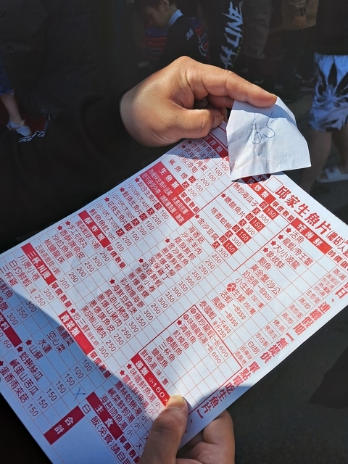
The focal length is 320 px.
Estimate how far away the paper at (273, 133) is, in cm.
30.5
